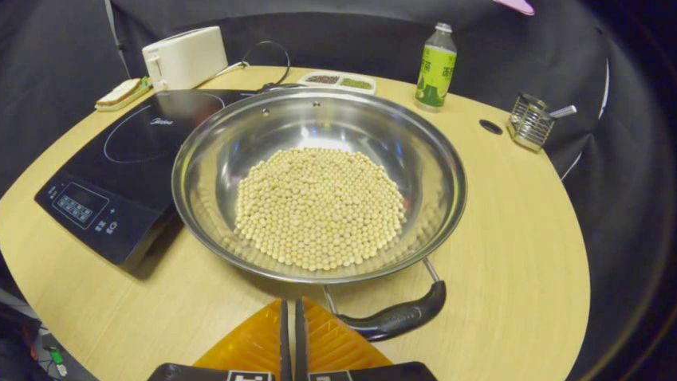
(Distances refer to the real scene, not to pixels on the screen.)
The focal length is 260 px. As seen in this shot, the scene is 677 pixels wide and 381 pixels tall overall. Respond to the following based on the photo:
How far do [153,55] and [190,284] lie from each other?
549 millimetres

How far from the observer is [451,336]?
181 millimetres

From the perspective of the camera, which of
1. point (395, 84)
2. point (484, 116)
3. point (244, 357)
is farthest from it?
point (395, 84)

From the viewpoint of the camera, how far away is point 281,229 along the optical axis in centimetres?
23.7

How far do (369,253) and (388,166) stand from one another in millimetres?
128

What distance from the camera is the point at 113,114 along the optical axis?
0.416 metres

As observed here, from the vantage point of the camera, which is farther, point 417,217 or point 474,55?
point 474,55

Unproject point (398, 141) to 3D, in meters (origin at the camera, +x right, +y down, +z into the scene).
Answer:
(0.075, -0.068, 0.304)

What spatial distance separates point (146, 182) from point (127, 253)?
96 millimetres

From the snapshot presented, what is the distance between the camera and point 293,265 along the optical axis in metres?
0.211

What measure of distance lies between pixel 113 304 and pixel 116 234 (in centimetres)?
8.8

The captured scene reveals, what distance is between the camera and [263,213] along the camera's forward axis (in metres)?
0.247

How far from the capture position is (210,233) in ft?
0.563

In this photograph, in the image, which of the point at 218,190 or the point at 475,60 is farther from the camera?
the point at 475,60

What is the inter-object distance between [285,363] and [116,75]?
1069 millimetres

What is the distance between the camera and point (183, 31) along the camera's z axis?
57.7 centimetres

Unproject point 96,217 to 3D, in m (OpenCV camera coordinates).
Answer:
(-0.237, 0.027, 0.168)

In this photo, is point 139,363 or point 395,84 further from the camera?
point 395,84

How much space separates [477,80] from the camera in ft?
2.018

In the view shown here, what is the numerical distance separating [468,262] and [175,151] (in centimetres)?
35.8

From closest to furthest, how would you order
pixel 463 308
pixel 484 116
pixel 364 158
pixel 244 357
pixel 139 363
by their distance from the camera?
pixel 244 357 < pixel 139 363 < pixel 463 308 < pixel 364 158 < pixel 484 116

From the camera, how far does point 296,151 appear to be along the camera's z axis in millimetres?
318

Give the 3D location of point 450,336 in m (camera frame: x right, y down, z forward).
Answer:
(0.111, 0.144, 0.181)
